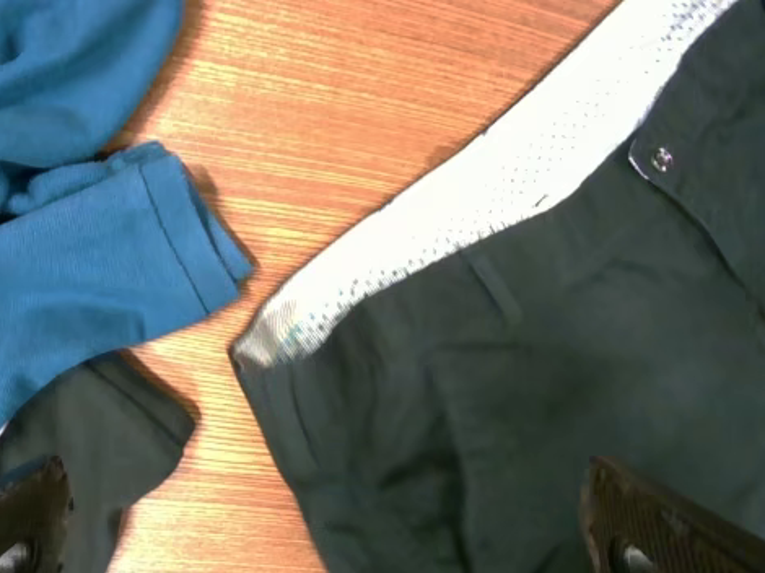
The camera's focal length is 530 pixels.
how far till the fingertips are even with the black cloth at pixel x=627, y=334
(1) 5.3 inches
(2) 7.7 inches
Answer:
(2)
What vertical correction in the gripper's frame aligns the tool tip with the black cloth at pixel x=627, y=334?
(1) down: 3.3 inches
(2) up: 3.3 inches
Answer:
(1)
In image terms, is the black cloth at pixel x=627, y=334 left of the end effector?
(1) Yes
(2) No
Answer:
(2)
